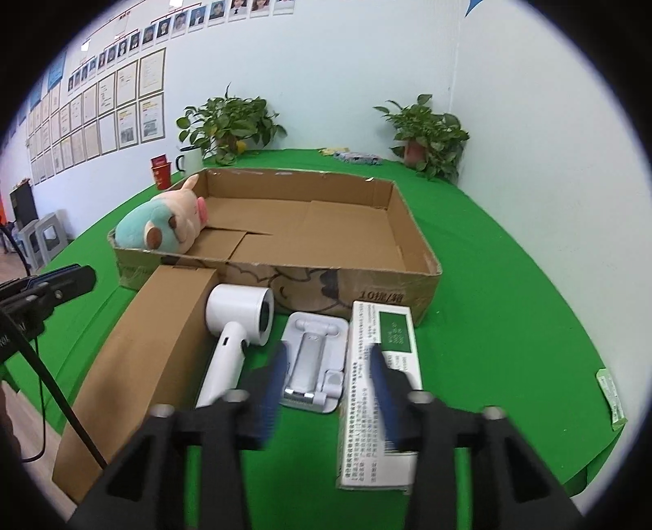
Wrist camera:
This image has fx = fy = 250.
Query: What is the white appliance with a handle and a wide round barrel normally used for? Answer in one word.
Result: Drying
Query: Roughly how far is the spot at (314, 359) from the spot at pixel (282, 112) in the actual scene? (Unit: cm)
Result: around 129.6 cm
Query: how far away is the spot at pixel (470, 178) from the camera in this shot
(Unit: cm)
Result: around 85.0 cm
Query: Find the distance between the spot at (314, 359) and the camera. (Unit: cm)
Result: around 22.1 cm
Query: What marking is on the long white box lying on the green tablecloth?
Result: It has a dark green rectangle near one end and lines of small printed text.
Query: Am I right that the spot at pixel (403, 235) is closer to the camera than the spot at pixel (353, 109), or not? (Y/N)
Result: Y
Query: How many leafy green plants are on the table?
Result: There are two leafy green plants on the table.
